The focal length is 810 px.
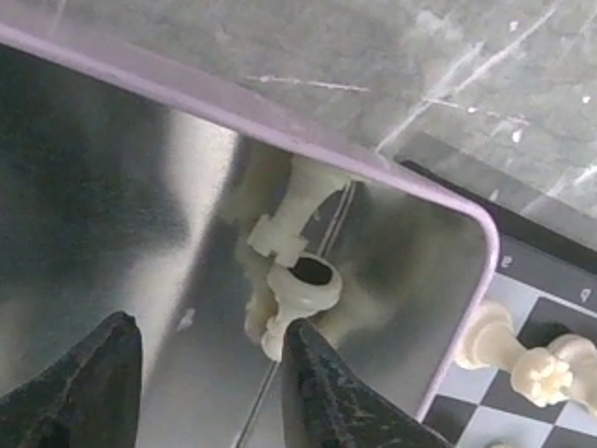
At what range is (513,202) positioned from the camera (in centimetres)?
21.1

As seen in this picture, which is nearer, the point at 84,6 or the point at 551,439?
the point at 84,6

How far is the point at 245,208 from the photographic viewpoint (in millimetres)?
169

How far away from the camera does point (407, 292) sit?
0.158 metres

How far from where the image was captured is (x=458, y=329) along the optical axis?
14.4cm

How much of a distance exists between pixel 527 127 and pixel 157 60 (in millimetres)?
104

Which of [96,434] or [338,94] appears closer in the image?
[96,434]

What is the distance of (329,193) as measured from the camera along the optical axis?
0.162 metres

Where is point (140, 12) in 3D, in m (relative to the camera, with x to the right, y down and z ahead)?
(-0.029, -0.039, 0.148)

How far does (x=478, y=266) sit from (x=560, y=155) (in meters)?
0.084

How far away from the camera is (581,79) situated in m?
0.207

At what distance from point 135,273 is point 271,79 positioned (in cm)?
4.8

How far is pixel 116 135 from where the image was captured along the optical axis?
0.151m

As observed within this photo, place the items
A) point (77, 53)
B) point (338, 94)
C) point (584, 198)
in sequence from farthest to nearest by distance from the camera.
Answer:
1. point (584, 198)
2. point (338, 94)
3. point (77, 53)

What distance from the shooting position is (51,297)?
15.6 cm

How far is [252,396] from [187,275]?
0.037 metres

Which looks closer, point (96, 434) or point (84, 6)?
point (96, 434)

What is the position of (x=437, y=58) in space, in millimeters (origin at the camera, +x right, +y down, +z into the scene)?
(31, -37, 184)

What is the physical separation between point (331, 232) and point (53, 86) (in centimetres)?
6.7

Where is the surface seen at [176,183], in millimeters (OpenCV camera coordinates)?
(-25, -8, 160)

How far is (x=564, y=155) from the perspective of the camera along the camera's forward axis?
8.40 inches

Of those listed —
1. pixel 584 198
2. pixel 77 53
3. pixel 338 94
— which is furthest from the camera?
pixel 584 198

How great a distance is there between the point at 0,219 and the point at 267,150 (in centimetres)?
5.5
